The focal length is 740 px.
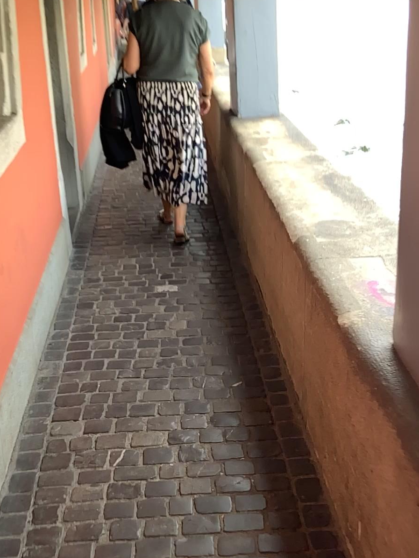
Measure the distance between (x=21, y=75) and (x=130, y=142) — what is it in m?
1.50

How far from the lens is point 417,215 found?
4.88ft

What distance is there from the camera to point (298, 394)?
2.64m

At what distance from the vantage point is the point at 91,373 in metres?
3.01

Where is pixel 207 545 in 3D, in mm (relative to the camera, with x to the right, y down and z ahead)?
(-5, 725, 2016)

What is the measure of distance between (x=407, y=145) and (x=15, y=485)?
1587 millimetres

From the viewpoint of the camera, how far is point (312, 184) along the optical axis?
10.9ft

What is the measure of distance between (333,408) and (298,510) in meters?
0.33

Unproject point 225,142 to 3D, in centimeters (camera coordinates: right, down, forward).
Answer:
(10, -89, 482)

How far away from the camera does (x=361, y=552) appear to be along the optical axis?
1.80 meters

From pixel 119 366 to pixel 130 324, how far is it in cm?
42

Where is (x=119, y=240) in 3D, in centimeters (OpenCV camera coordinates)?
(-56, -24, 470)

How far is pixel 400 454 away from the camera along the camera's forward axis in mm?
1504

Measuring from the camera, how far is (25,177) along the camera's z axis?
10.1 ft

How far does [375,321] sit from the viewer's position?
6.37 ft

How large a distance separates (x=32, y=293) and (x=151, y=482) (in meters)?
1.07

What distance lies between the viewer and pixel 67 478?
92.2 inches

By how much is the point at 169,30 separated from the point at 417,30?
3.14 m
